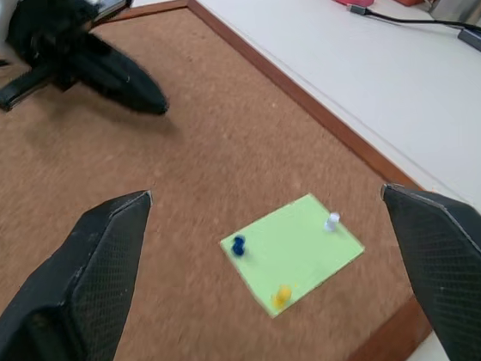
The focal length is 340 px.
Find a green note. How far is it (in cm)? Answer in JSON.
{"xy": [292, 251], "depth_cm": 20.0}
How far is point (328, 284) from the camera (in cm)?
19.0
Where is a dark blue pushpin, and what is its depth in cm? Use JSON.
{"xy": [238, 249], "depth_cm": 19.2}
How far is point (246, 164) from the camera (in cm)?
24.1
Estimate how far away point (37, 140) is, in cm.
23.3
